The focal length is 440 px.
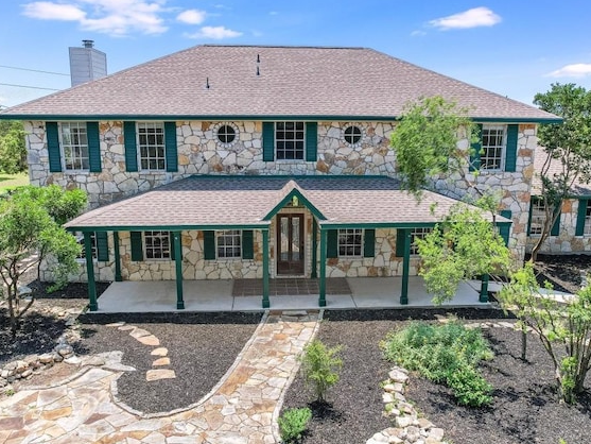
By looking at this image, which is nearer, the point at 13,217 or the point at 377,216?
the point at 13,217

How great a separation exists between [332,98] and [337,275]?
19.4 feet

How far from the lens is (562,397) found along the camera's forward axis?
783cm

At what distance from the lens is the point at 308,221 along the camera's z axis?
1444cm

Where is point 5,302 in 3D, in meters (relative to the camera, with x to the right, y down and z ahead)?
(-8.09, 2.24, 12.59)

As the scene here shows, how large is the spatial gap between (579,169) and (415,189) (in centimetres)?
902

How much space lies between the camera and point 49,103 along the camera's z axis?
44.9 feet

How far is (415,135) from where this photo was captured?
991 centimetres

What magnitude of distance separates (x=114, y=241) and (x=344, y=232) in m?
7.45

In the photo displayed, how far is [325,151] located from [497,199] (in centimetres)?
573

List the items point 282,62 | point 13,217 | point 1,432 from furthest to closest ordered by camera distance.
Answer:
point 282,62 > point 13,217 > point 1,432

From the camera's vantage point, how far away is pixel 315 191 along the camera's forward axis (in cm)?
1341

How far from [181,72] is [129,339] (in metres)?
9.70

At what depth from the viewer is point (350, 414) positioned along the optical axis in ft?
24.3

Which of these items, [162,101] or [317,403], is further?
[162,101]

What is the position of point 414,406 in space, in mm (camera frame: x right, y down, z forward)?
(2069, 3199, 7653)

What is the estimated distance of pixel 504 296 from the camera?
8.36 m

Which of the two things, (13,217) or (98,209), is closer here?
(13,217)

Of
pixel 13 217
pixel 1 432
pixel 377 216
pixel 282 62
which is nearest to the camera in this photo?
pixel 1 432

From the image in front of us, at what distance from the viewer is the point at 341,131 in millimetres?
14102

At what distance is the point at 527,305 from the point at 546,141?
9198 mm

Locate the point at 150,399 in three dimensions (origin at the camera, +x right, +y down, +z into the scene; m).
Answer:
(-2.58, 3.16, 7.96)

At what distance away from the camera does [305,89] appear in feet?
49.3
